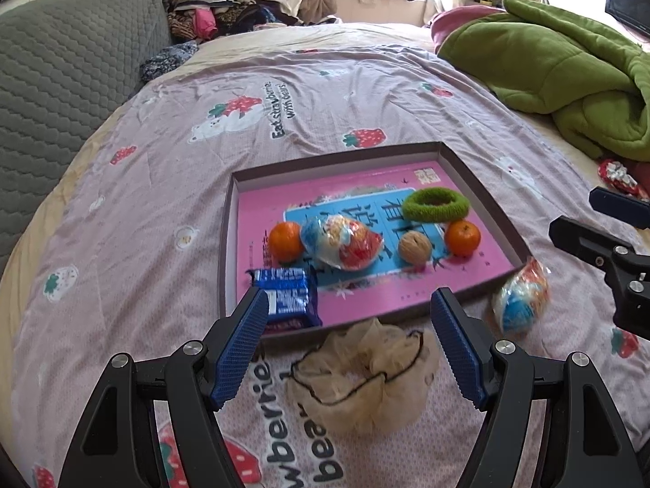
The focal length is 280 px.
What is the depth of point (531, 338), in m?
0.206
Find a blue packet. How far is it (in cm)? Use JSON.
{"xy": [289, 299], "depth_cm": 22.2}
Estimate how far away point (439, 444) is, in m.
0.153
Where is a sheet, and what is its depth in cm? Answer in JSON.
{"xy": [132, 234], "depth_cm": 28.6}
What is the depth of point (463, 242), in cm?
26.3
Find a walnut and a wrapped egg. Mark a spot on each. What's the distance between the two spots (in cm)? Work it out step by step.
Walnut: at (415, 248), depth ≈ 25.8 cm
Wrapped egg: at (341, 241), depth ≈ 23.7 cm
Difference in the image plane ≈ 7.0 cm
Depth difference = 25.8 - 23.7 = 2.1 cm
Total distance = √(difference in the image plane² + depth difference²) = √(7.0² + 2.1²) = 7.3 cm
